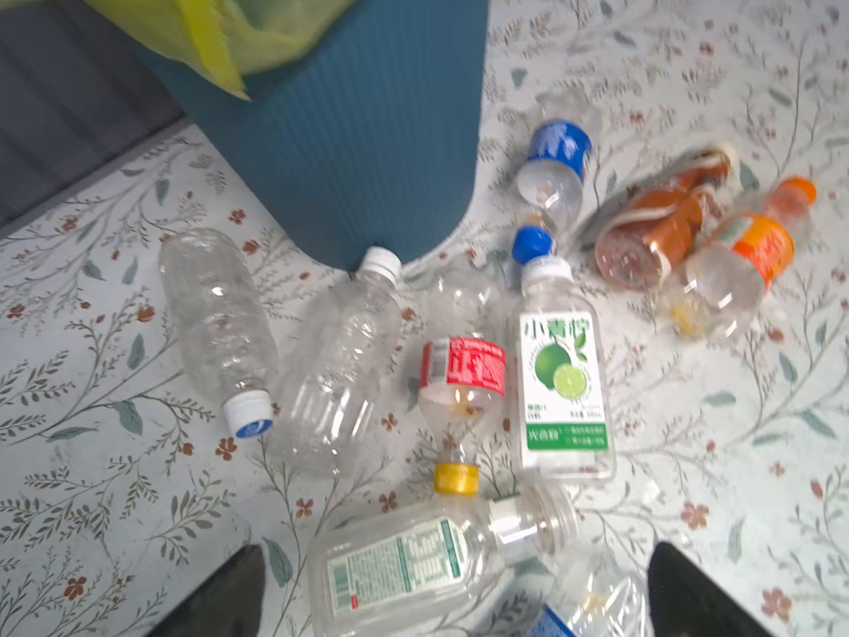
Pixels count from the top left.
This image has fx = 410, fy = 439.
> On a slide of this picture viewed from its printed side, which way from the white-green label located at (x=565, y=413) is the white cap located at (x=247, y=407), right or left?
left
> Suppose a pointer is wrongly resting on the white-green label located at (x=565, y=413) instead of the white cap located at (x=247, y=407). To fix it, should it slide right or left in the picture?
left
